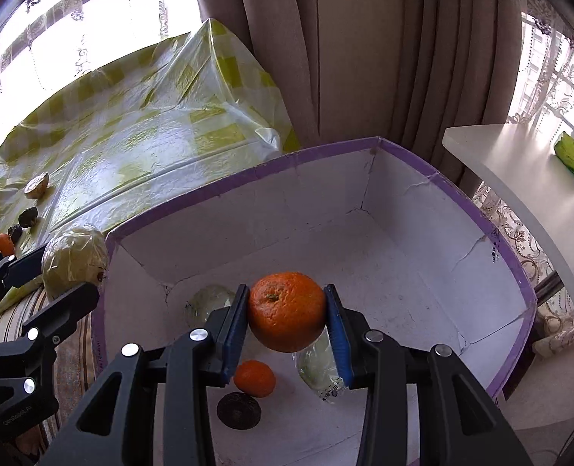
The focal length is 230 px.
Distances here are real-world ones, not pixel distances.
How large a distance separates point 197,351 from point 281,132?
0.41m

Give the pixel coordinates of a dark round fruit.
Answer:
(239, 411)

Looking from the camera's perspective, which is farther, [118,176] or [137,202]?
[118,176]

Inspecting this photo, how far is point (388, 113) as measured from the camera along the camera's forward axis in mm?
665

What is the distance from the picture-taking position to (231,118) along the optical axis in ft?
0.96

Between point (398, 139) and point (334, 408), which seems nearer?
point (334, 408)

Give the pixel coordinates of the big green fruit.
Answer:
(74, 261)

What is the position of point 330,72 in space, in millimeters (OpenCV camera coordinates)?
(114, -418, 498)

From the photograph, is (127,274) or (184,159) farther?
(184,159)

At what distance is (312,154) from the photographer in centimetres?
21.8

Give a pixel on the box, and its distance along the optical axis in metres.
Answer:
[417,256], 0.248 metres

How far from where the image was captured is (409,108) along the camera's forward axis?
0.58 meters

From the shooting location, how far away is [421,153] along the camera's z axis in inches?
24.26

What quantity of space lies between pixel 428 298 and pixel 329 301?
197 mm

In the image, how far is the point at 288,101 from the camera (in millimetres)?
414

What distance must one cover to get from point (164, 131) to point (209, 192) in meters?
0.19

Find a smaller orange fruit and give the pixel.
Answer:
(254, 378)

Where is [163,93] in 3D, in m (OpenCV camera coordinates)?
(-0.261, -0.296, 0.377)

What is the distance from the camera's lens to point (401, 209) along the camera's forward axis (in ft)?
0.82

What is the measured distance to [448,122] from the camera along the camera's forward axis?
0.47 m

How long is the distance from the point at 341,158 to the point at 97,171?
0.34 meters
